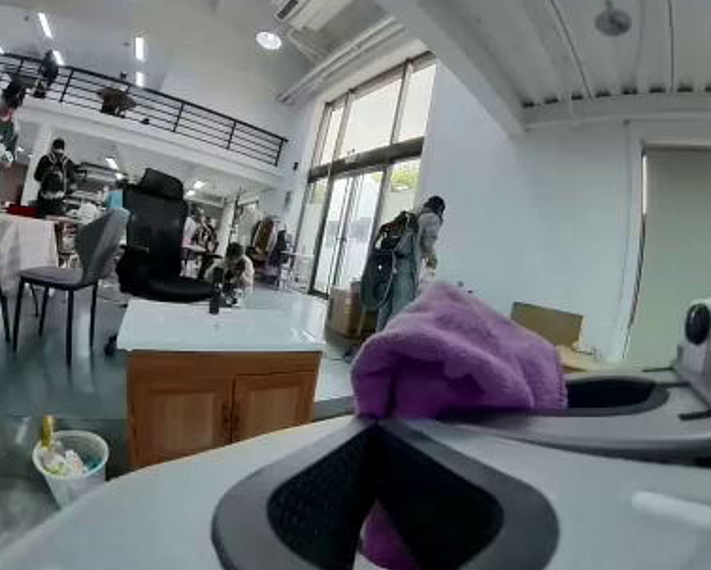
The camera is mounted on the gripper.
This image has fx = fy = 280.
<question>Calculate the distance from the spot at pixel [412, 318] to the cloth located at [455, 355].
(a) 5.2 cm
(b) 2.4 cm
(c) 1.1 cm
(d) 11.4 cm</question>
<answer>b</answer>
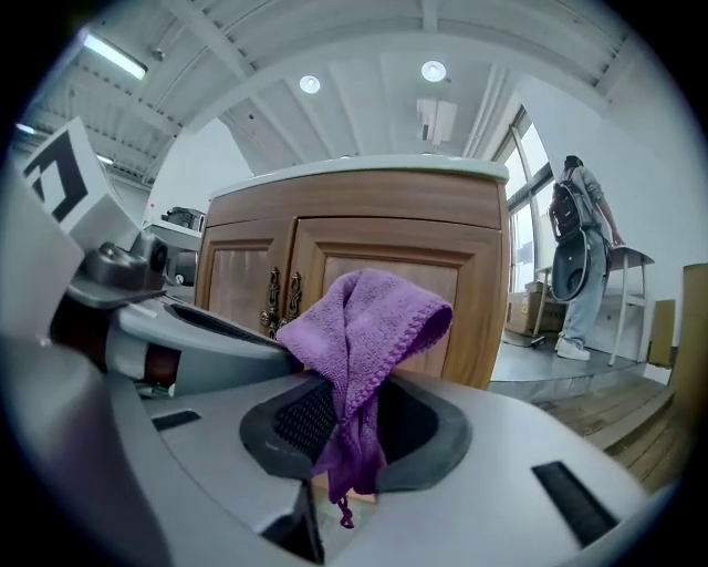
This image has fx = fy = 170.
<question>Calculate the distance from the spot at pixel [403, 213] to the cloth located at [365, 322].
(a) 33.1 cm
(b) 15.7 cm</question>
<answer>b</answer>
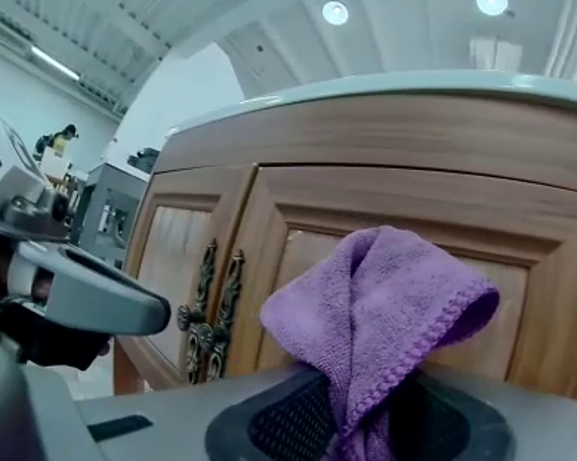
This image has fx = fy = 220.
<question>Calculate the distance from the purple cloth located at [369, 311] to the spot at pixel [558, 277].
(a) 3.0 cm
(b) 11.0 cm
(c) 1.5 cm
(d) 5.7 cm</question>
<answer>b</answer>
